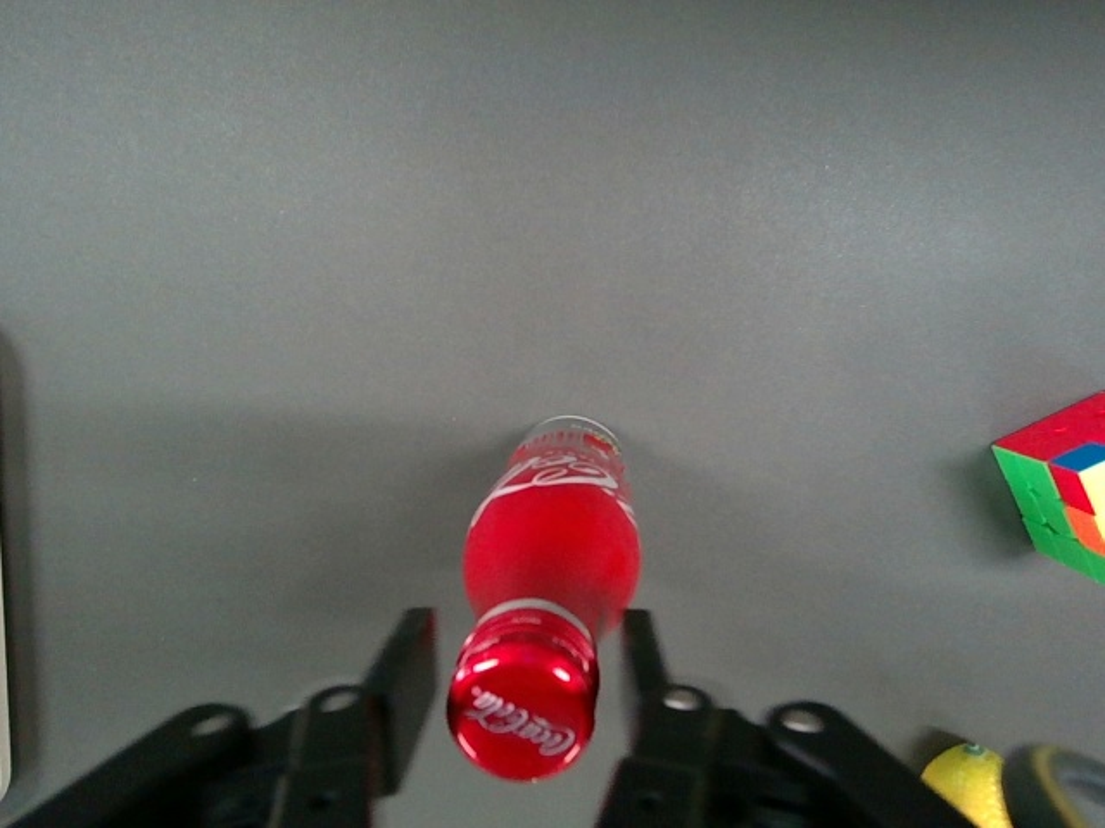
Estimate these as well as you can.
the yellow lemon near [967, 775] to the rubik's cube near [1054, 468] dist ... 145mm
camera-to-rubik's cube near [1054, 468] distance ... 259mm
